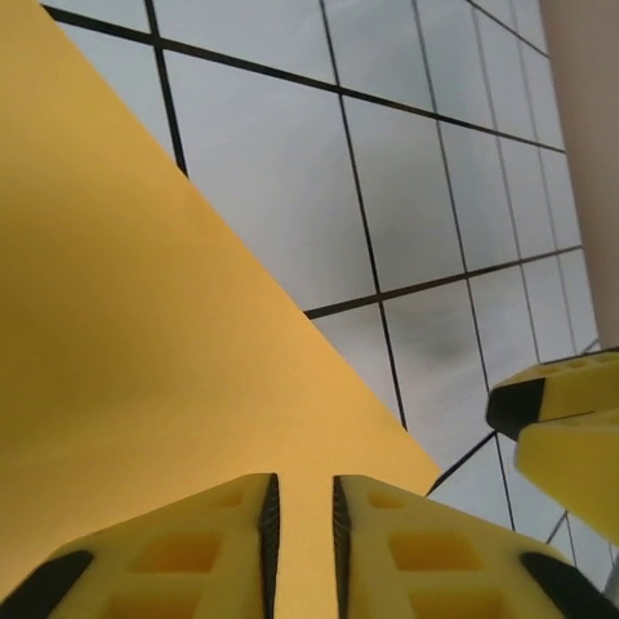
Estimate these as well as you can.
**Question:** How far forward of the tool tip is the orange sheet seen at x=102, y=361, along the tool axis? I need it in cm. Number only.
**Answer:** 5.1

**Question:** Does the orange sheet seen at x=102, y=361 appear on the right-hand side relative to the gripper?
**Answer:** no

